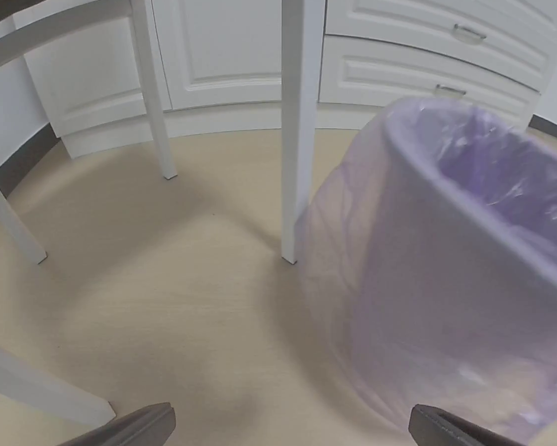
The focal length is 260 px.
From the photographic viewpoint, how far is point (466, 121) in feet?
0.700

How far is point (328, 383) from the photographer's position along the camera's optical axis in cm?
24.9

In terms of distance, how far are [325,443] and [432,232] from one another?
9.49 inches

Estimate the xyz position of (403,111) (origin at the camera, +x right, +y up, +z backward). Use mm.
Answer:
(94, 90, -185)

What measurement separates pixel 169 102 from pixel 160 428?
78.0cm

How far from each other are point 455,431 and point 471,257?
71 millimetres

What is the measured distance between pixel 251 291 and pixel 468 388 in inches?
11.17

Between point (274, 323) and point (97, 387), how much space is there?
24.8 cm

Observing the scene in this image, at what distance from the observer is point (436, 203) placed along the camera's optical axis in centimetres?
10.5

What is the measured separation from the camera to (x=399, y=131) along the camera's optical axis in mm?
150

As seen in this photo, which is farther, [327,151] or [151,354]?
[327,151]

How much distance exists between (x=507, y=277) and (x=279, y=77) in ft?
2.365

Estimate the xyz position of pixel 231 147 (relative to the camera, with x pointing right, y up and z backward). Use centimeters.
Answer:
(-12.5, 20.2, -68.6)

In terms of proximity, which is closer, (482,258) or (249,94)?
(482,258)

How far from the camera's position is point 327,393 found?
0.787 ft

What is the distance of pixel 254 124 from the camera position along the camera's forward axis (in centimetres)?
76.4

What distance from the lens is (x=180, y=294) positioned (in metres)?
0.343

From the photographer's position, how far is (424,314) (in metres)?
0.117

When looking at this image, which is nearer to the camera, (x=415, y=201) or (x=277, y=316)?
(x=415, y=201)

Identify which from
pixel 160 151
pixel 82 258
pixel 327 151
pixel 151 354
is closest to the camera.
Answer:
pixel 151 354

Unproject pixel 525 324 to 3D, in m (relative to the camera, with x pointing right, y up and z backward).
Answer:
(0.109, -0.038, -0.078)

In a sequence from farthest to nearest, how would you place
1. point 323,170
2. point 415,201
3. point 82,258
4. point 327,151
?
1. point 327,151
2. point 323,170
3. point 82,258
4. point 415,201

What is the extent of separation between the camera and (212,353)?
0.278m
